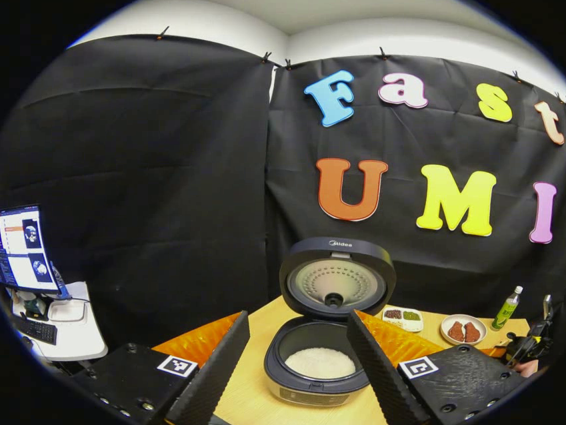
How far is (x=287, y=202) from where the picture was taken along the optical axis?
0.986 meters

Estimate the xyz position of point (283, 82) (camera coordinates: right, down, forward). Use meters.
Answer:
(-0.024, -0.816, 0.972)

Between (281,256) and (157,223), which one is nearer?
(157,223)

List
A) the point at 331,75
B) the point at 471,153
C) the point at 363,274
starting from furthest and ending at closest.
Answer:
the point at 331,75
the point at 471,153
the point at 363,274

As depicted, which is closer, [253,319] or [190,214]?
[253,319]

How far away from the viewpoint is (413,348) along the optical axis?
7.1 centimetres

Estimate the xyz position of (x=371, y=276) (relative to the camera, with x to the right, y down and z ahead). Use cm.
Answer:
(15.3, 12.6, 33.1)

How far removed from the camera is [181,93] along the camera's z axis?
25.93 inches

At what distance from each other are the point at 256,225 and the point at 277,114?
640mm

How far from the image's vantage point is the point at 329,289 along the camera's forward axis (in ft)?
1.258

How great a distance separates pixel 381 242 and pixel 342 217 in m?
0.206

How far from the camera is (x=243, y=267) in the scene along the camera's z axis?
95.4 centimetres

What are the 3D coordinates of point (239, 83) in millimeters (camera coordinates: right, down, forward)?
(-225, -698, 823)

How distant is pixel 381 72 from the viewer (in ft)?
2.377

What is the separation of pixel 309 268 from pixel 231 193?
635 millimetres

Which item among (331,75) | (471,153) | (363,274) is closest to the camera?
(363,274)

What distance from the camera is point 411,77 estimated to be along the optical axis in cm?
64.9

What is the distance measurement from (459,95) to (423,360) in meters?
1.075

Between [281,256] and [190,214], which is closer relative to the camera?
[190,214]

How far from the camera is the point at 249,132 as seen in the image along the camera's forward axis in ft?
2.988

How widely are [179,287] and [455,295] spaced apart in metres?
1.143

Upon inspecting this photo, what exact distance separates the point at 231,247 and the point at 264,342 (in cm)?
52.5

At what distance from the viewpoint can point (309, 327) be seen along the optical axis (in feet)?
1.319
